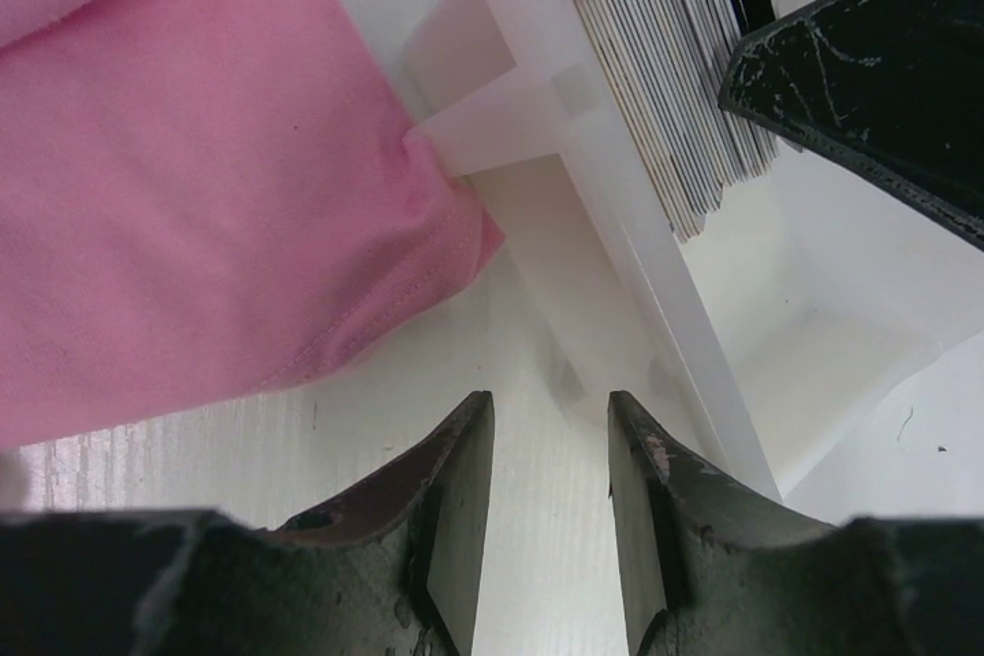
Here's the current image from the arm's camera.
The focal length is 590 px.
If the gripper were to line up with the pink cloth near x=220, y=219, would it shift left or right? left
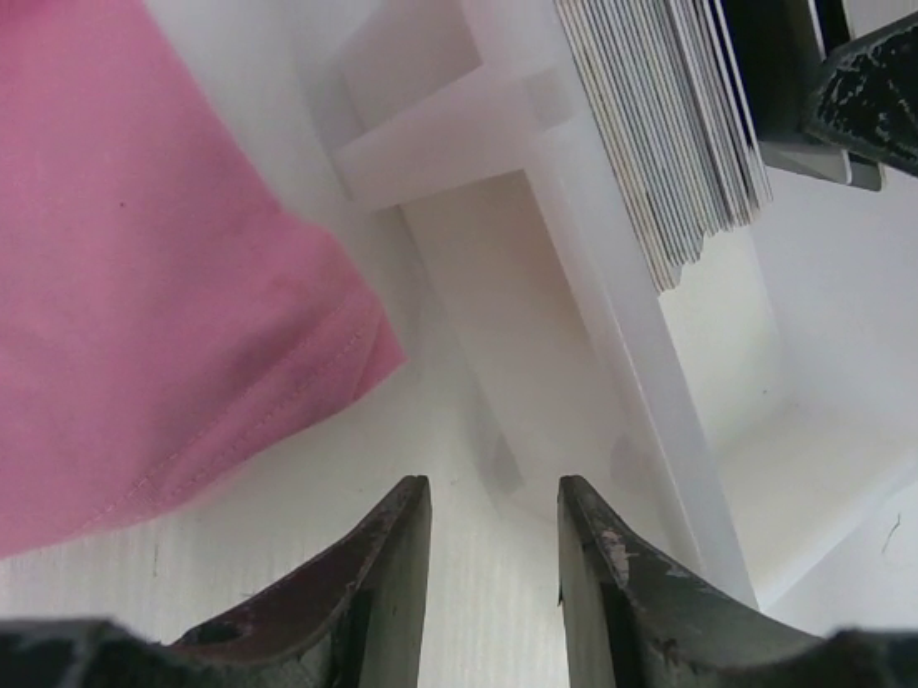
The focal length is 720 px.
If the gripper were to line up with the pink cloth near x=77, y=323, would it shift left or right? left
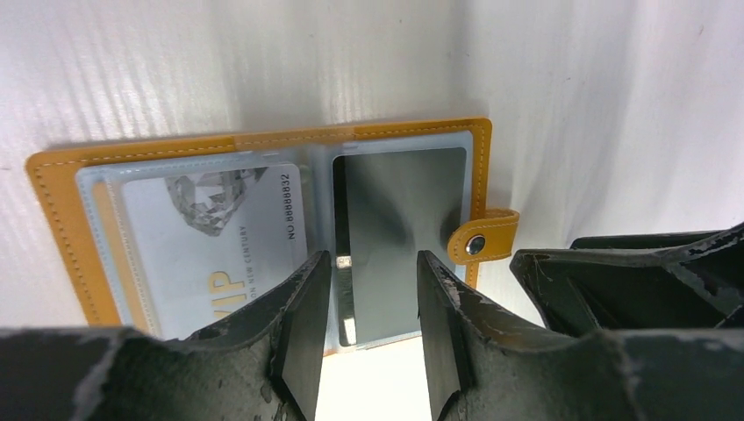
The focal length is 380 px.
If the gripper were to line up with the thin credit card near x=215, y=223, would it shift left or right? left
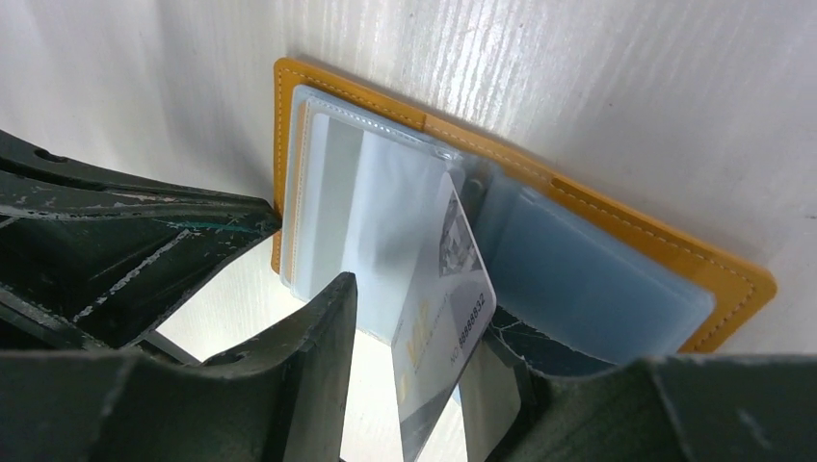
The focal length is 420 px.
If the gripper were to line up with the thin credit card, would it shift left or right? right
